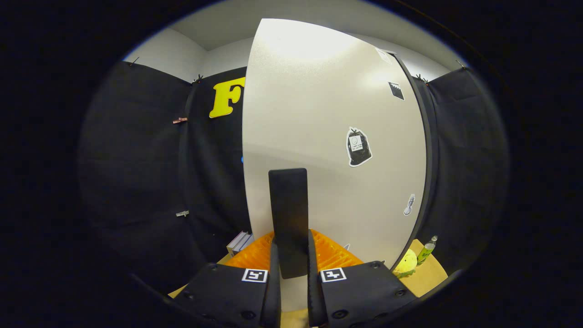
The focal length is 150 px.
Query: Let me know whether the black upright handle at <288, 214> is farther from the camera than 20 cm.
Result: no
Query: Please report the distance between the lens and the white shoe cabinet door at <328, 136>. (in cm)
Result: 15.1 cm
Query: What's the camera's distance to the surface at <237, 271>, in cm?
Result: 6.3 cm
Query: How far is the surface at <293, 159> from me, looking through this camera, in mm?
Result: 147 mm
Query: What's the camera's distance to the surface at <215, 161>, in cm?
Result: 78.7 cm
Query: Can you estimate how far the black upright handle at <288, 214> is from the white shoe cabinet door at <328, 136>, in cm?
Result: 9.7 cm
